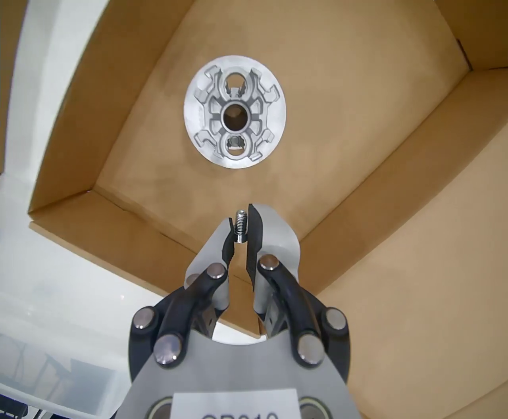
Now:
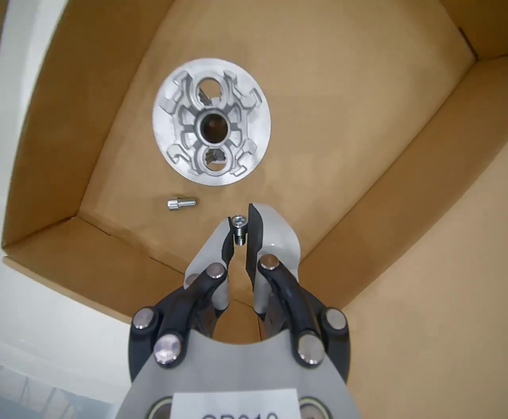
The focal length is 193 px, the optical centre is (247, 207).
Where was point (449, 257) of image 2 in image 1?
[429, 240]
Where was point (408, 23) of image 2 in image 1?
[412, 31]
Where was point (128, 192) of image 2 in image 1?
[144, 170]
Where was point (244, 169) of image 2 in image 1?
[260, 155]
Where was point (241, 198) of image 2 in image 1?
[249, 181]
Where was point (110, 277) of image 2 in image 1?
[128, 248]
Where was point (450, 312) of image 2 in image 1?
[427, 288]
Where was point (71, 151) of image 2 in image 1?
[98, 127]
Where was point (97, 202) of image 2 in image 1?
[113, 178]
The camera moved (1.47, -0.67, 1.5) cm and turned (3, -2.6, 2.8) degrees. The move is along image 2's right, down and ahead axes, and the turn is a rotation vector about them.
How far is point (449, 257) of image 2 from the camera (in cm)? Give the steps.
In image 1: (429, 240)
Lens distortion: too large to triangulate
Depth by eye ≈ 11.6 cm
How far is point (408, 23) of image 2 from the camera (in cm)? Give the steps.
In image 1: (412, 31)
Lens distortion: too large to triangulate
Depth by eye ≈ 12.1 cm
